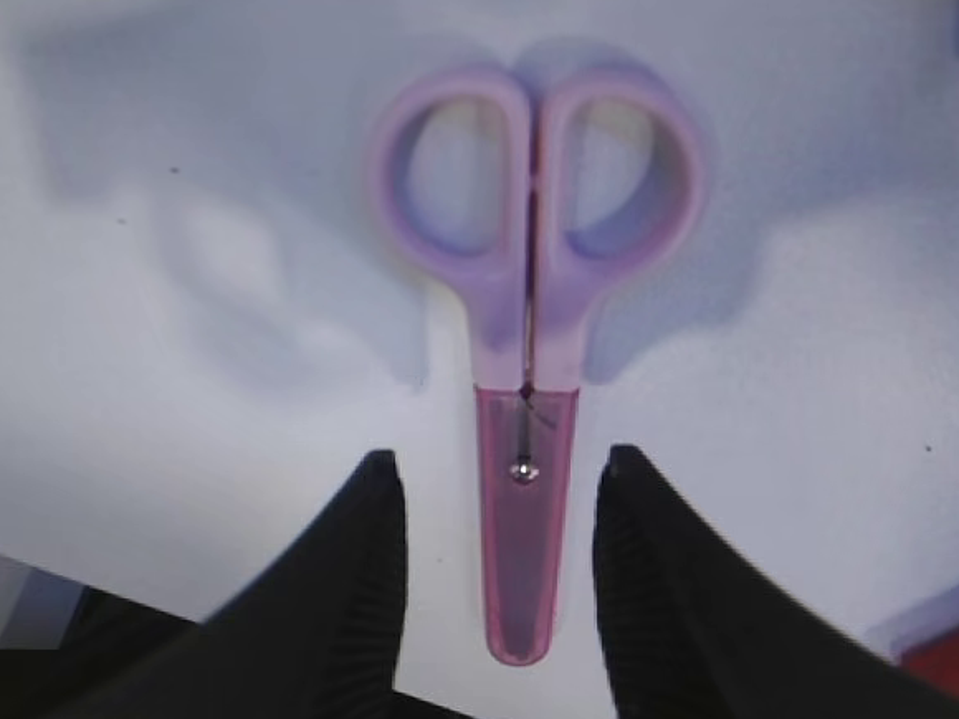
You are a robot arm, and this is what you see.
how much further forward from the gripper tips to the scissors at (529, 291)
Roughly 1.1 in
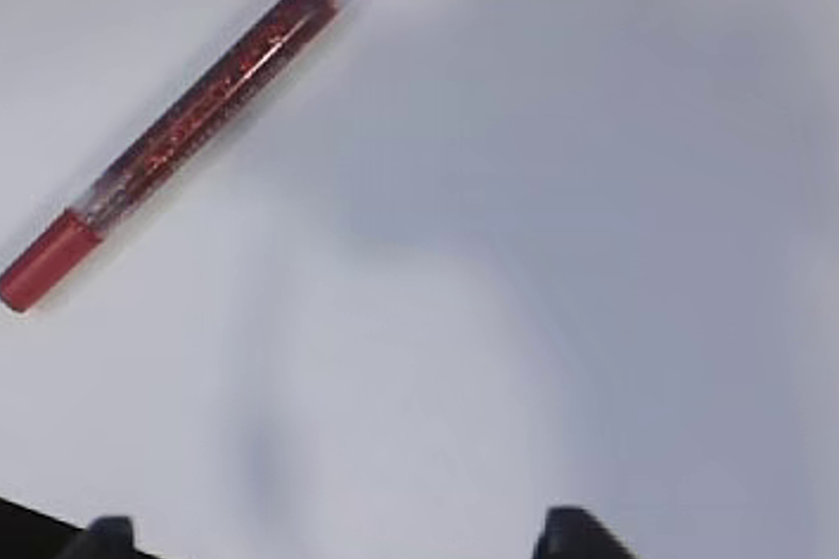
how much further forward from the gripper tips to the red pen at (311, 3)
Roughly 9.2 in
